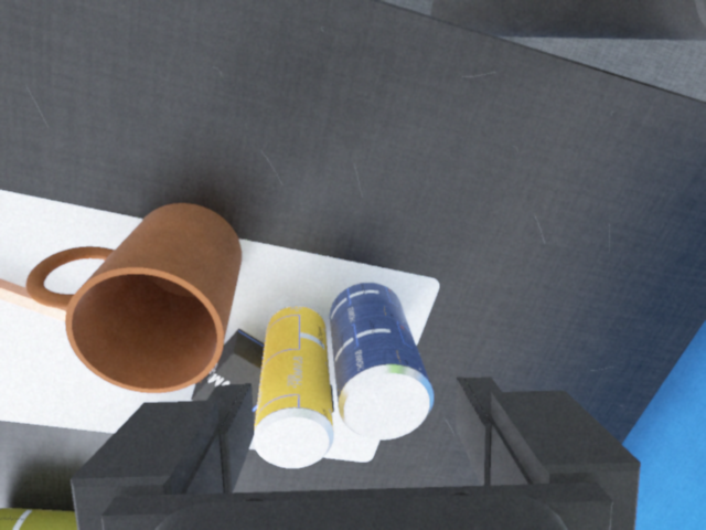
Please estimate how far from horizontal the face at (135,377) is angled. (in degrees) 90
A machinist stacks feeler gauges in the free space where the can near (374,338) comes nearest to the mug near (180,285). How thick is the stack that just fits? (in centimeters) 8.2
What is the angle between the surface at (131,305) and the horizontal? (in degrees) 89
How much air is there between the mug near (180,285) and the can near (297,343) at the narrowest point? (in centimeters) 4.3
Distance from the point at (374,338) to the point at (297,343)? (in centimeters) 6.5
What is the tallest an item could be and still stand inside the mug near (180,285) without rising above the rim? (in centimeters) 11.4
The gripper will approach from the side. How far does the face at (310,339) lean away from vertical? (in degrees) 0
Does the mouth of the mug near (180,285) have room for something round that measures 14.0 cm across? nope
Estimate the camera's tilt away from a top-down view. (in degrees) 27
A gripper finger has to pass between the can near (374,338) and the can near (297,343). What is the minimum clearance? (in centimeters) 0.5
